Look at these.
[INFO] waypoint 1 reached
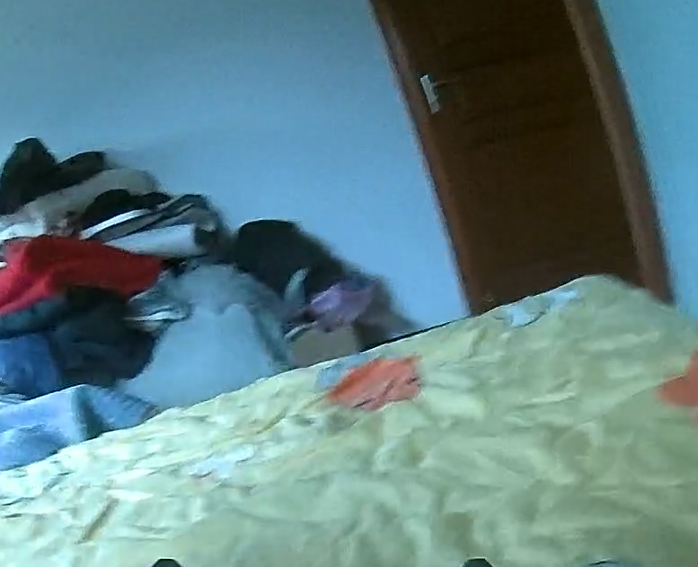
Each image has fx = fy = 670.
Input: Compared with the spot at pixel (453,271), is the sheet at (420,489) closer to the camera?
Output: yes
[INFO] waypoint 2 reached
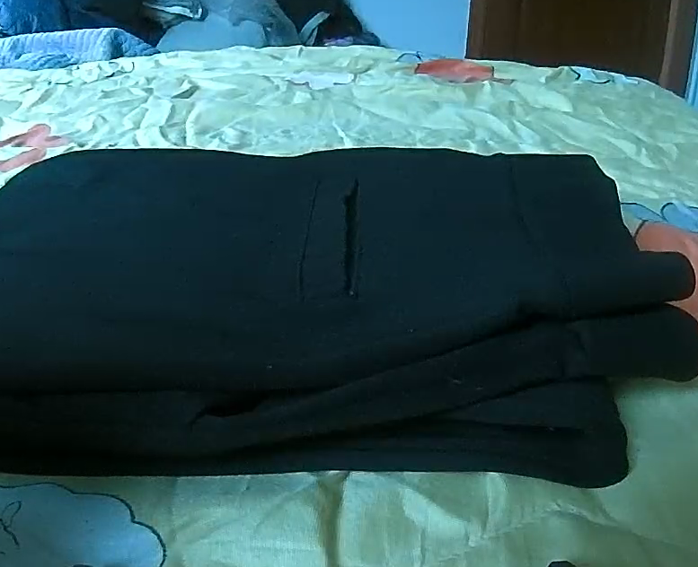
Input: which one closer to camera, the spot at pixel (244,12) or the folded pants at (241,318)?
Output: That's the folded pants at (241,318).
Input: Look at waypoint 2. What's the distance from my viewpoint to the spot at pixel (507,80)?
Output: 63 centimetres or so.
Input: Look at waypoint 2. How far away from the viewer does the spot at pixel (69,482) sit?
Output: Somewhere near 17 centimetres.
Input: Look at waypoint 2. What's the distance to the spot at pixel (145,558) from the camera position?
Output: Estimated at 15 centimetres.
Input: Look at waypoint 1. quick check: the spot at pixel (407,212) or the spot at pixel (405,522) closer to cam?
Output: The spot at pixel (405,522) is in front.
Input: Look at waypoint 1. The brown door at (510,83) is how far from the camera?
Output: Its depth is about 243 centimetres.
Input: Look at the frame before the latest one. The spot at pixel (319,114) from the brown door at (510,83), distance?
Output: Close to 73 centimetres.
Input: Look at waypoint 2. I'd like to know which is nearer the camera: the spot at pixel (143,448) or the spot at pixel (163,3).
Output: The spot at pixel (143,448), I think.
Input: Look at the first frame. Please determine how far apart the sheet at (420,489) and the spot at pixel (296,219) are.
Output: My estimate is 222 centimetres.
